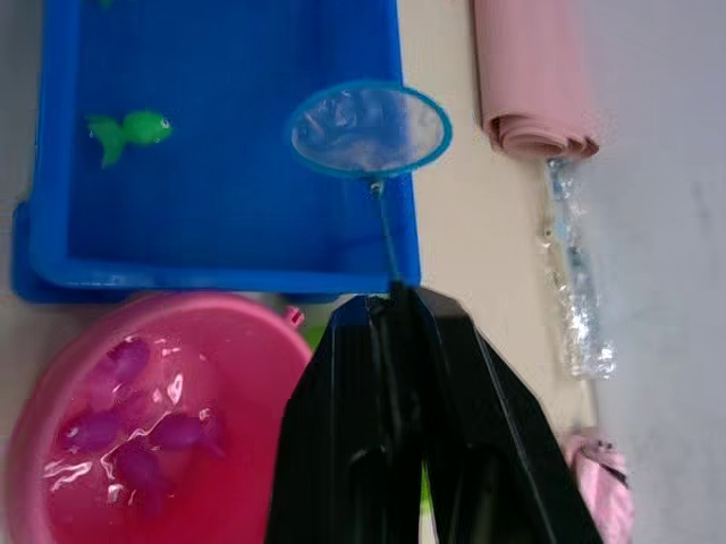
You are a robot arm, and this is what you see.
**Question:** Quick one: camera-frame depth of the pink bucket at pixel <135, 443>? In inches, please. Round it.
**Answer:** ~8 in

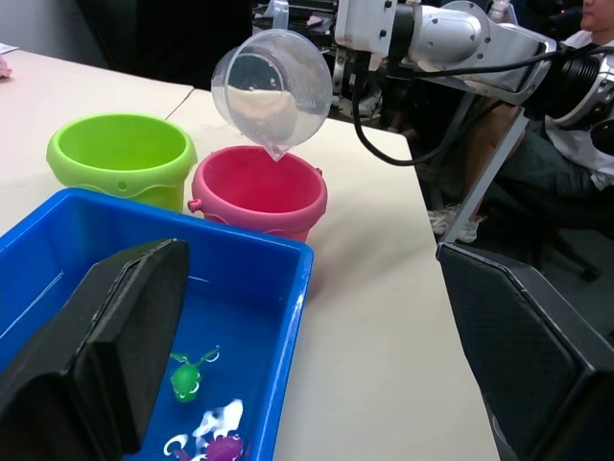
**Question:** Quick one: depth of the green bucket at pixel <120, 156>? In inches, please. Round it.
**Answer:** ~13 in

